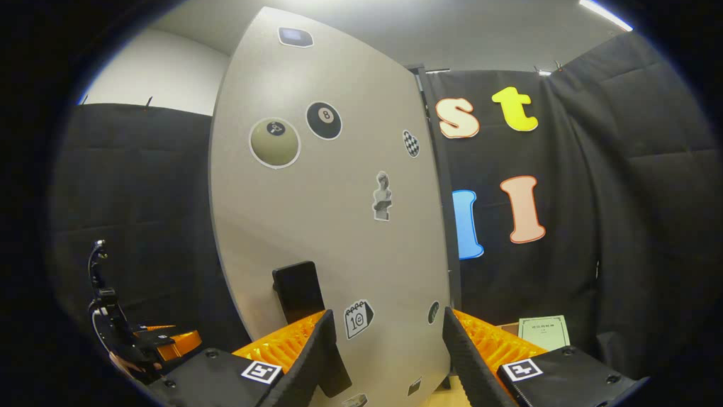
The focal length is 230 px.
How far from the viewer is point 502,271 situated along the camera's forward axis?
1.199 feet

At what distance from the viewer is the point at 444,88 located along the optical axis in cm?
41.8

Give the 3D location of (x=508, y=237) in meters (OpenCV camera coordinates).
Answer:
(0.284, 0.072, 0.367)

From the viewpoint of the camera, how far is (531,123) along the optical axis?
354 mm

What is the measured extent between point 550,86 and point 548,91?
15 millimetres

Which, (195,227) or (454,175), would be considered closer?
(454,175)

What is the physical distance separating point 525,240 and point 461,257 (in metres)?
0.14

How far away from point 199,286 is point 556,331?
35.86 inches

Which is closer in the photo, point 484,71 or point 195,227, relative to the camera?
point 484,71

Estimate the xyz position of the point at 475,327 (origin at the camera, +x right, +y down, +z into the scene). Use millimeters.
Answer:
(61, 77, 94)

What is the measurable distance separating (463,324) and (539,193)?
398 mm

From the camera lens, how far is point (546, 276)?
1.064ft

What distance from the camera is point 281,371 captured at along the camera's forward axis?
6.1 cm

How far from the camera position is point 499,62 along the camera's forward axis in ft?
1.31

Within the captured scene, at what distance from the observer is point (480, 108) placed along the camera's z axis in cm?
39.7

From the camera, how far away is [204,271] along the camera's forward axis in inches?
23.18

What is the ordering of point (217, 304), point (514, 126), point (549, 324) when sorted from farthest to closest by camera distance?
1. point (217, 304)
2. point (514, 126)
3. point (549, 324)
